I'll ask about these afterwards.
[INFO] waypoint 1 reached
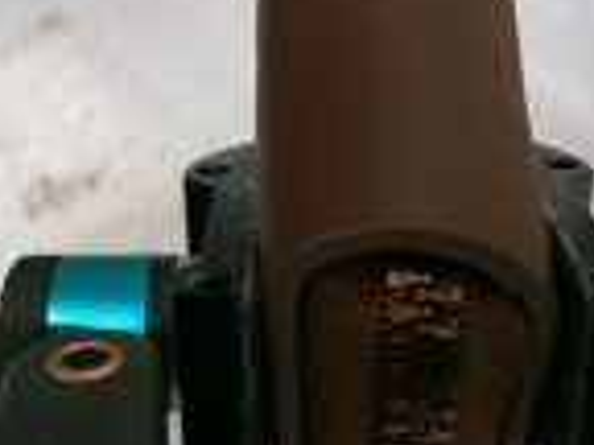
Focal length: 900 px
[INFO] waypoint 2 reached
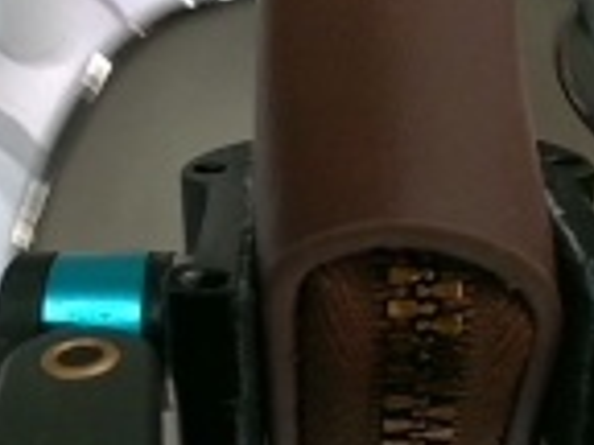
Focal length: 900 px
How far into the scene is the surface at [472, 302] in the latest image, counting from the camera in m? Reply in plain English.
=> The distance from the camera to the surface at [472, 302] in the latest image comes out to 0.09 m.
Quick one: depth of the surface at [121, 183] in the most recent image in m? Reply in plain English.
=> The camera is separated from the surface at [121, 183] in the most recent image by 0.16 m.
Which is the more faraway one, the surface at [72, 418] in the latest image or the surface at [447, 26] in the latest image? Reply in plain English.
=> Of the surface at [72, 418] in the latest image and the surface at [447, 26] in the latest image, the more distant from the viewpoint is the surface at [447, 26] in the latest image.
